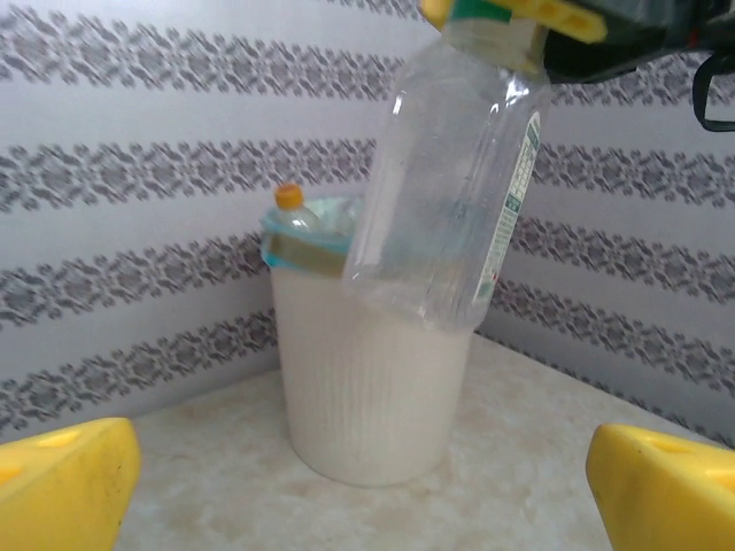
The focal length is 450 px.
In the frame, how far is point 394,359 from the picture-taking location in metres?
0.456

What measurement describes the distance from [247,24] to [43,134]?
29.3 cm

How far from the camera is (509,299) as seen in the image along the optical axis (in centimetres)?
91.7

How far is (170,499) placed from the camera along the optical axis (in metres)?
0.502

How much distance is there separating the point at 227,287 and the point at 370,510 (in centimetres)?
37.7

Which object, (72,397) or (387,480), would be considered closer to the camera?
(387,480)

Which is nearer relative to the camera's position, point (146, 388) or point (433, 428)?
point (433, 428)

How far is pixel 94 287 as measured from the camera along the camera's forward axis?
22.41 inches

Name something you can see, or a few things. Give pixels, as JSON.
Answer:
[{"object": "clear bottle", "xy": [441, 195]}, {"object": "white label", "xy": [516, 189]}]

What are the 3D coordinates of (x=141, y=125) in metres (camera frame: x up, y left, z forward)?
(0.190, 0.270, 0.555)

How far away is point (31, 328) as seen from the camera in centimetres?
53.5

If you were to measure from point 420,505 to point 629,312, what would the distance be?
488 mm

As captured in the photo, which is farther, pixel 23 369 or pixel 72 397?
pixel 72 397

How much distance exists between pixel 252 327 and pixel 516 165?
66.1 cm

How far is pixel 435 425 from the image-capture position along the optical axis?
524 millimetres

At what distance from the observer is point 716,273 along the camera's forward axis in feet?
2.094

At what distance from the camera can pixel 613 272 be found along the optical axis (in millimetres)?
747

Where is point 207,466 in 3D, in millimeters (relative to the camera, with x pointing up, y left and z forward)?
(-230, 187, 552)
